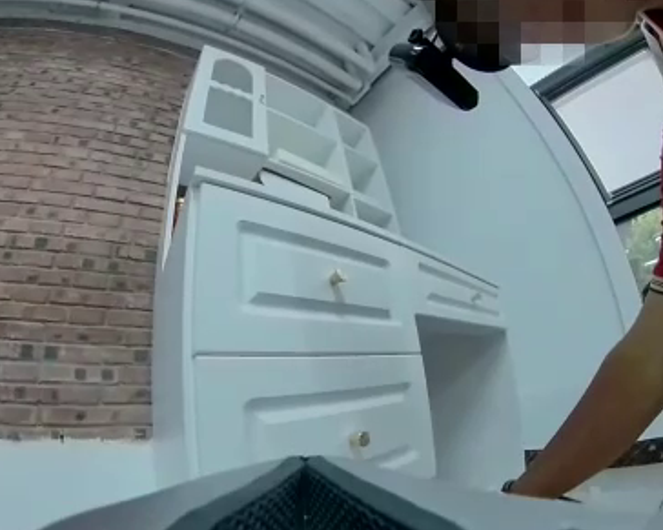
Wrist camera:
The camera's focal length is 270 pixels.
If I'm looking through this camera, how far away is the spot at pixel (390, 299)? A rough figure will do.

about 47 cm

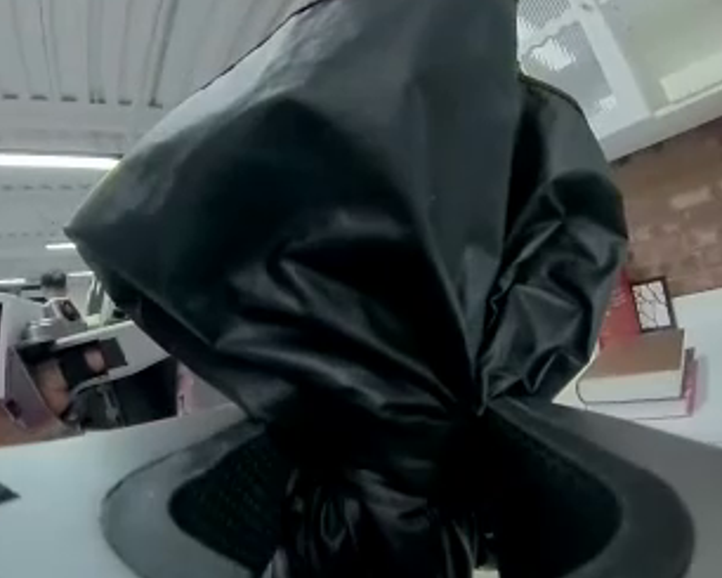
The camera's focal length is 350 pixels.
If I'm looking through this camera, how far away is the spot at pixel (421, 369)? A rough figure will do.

about 9 cm

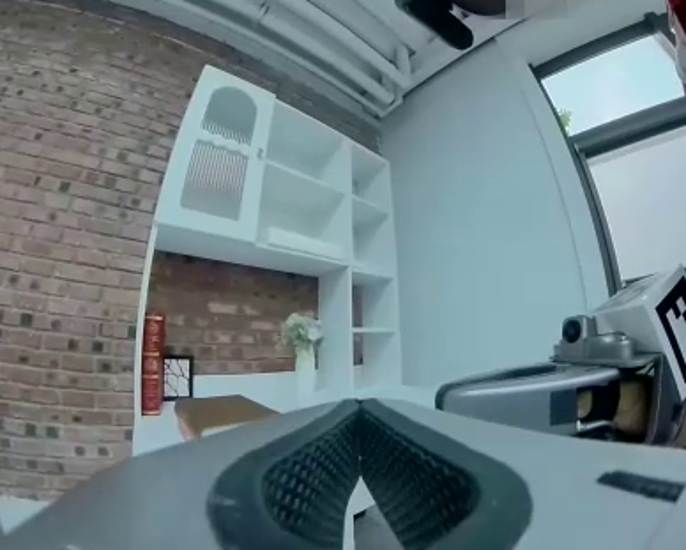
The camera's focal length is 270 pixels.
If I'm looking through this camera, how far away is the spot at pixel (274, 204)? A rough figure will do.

about 112 cm

